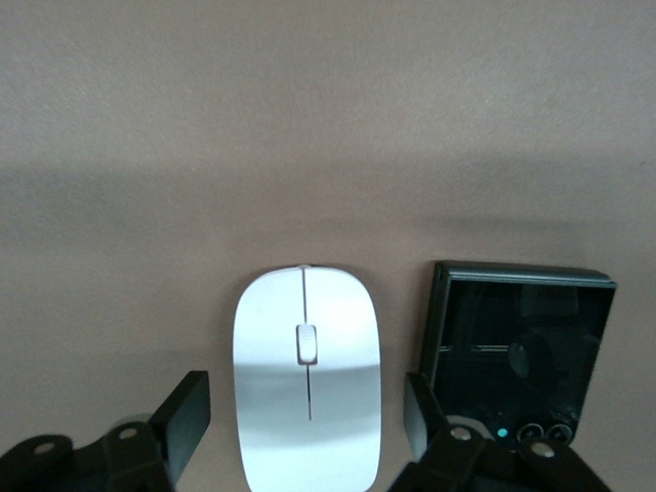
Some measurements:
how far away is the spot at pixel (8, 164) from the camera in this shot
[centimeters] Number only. 14.7
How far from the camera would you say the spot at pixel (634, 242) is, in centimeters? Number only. 17.3
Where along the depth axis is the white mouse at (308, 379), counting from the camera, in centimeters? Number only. 15.3
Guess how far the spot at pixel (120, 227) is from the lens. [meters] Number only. 0.155
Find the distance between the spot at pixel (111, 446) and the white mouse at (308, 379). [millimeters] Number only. 69
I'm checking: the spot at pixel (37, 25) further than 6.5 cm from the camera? Yes
